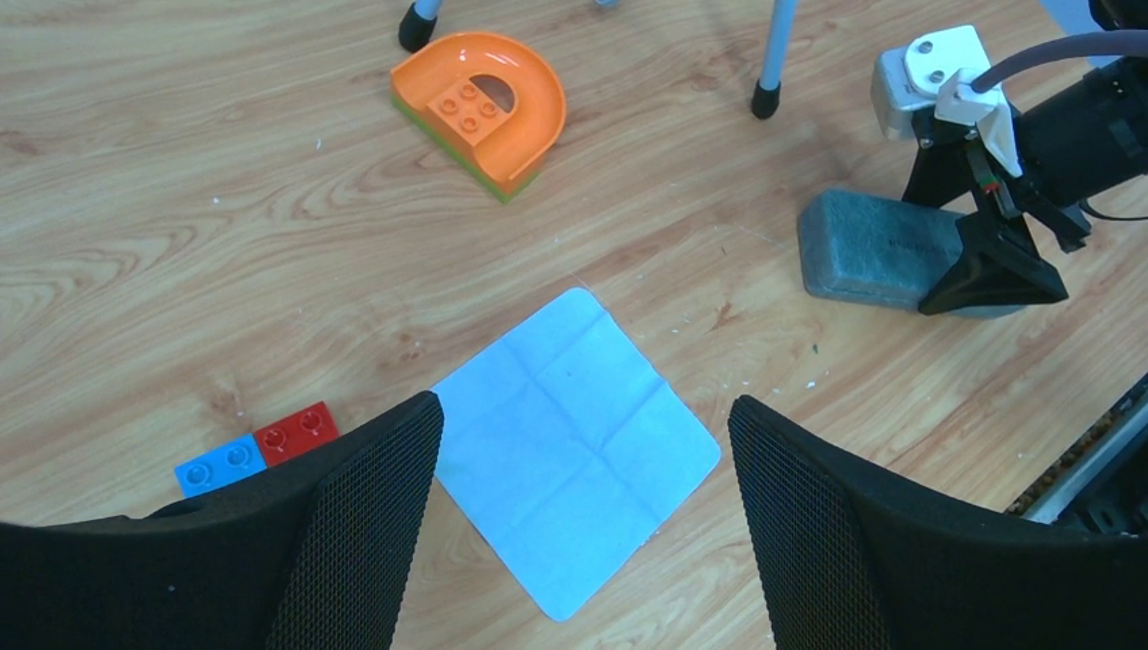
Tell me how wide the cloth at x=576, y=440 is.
roughly 13.5 cm

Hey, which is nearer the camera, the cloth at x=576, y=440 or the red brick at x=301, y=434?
the red brick

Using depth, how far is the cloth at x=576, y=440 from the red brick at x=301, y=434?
roughly 14.0 cm

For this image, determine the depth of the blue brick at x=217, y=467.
roughly 24.4 cm

